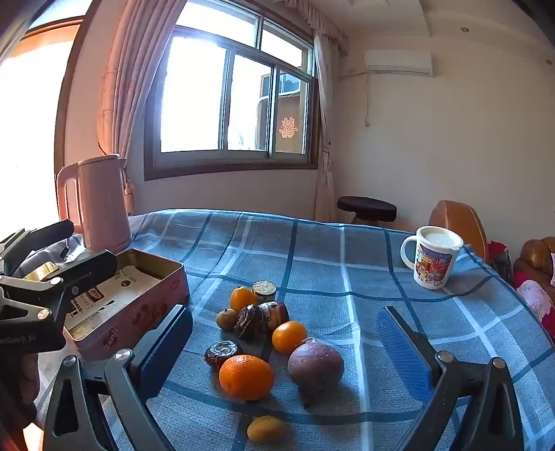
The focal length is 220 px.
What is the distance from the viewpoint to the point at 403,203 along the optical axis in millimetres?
2131

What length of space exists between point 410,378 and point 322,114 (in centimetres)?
248.3

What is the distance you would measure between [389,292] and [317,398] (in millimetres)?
235

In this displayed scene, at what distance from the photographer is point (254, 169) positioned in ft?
5.694

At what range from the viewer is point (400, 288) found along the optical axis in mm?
338

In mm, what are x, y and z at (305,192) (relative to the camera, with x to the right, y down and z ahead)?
(297, -357, 2345)

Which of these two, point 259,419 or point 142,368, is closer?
point 142,368

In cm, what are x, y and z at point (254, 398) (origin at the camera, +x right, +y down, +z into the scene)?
(-2.0, 14.1, 14.2)

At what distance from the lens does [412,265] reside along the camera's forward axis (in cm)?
38.6

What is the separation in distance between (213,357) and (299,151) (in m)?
2.346

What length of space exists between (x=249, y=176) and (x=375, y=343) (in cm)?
161.9

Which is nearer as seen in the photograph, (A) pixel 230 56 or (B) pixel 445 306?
(B) pixel 445 306

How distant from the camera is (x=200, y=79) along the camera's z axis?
1.246 metres

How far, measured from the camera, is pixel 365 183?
237.2cm

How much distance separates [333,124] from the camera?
2349 millimetres

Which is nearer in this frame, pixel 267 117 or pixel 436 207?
pixel 436 207

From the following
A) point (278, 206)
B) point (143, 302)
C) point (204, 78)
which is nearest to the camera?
point (143, 302)

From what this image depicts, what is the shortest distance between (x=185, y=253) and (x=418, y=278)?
46.7cm

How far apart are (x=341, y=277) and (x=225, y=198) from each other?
4.364ft

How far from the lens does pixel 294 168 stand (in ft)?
6.955

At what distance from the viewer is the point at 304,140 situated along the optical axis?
7.411 ft

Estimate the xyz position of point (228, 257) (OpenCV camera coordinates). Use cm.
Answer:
(-9.3, 6.0, 41.4)

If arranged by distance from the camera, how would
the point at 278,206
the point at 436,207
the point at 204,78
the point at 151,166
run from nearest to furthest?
the point at 151,166 < the point at 204,78 < the point at 436,207 < the point at 278,206
